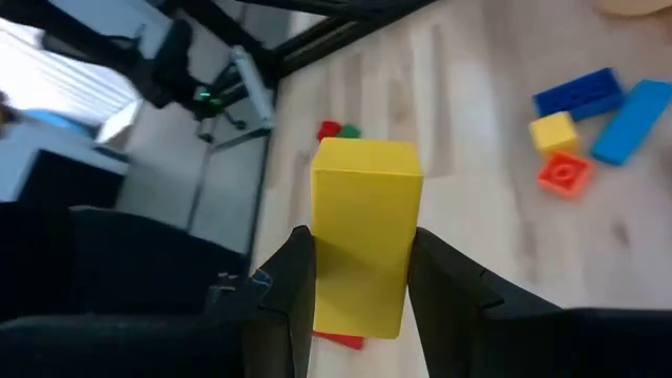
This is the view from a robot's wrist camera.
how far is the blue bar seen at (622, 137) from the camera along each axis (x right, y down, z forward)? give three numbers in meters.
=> 0.243, -0.042, 0.286
